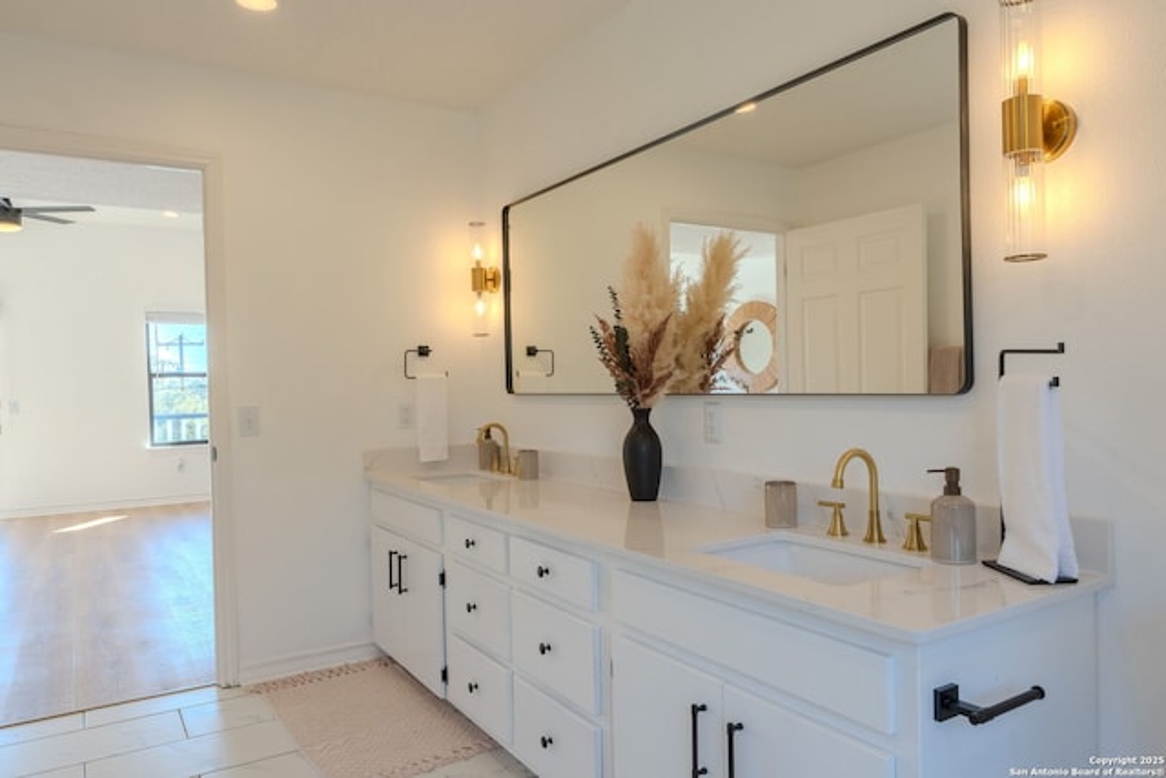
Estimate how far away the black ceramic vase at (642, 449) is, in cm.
244.1
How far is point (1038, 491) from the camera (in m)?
1.39
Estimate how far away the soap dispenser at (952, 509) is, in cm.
154.2
